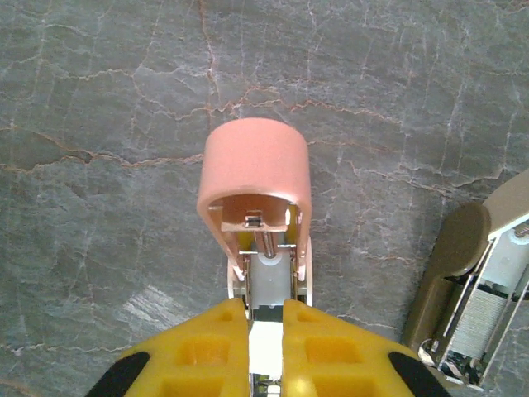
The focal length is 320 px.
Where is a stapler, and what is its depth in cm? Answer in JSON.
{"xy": [473, 289], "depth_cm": 10.2}
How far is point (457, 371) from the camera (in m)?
0.10
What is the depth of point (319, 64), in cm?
12.4
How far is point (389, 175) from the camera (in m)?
0.12
